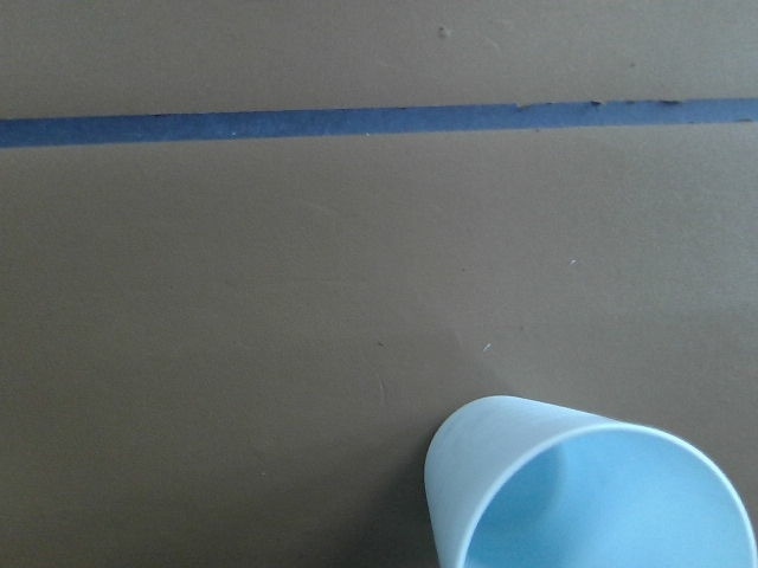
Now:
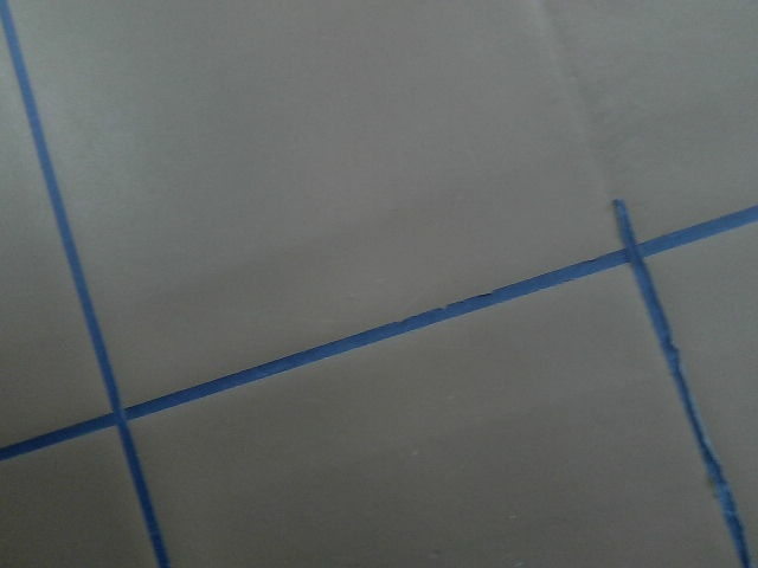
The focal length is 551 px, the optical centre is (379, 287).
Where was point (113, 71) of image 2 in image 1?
out of view
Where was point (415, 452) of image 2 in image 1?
[485, 348]
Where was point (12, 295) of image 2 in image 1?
out of view
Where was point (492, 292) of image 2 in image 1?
[674, 108]
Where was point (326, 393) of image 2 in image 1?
[347, 205]
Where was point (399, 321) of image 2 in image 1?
[515, 110]
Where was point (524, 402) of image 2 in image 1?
[679, 301]
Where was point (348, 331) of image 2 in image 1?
[419, 102]
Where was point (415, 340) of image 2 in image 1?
[533, 151]
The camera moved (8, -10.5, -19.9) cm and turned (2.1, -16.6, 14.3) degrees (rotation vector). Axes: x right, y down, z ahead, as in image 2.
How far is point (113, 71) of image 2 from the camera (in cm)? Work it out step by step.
Match in image 1: out of view, so can't triangulate
Depth by eye ≈ 44.0 cm
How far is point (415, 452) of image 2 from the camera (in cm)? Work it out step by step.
Match in image 1: (485, 348)
Lens distortion: small
With the camera's turn undone = (485, 348) rotated by (-2.1, 16.6, -14.3) degrees = (681, 324)
Shift in x = 681 - 415 = 266 px
Pixels from centre = 681 - 379 = 302 px
Depth = (focal length · move right - pixels from centre · move ahead) / shift = (551 · 8 - 302 · (-19.9)) / 266 = (4408 - (-6009.8)) / 266 = 10417.8 / 266 = 39.2 cm
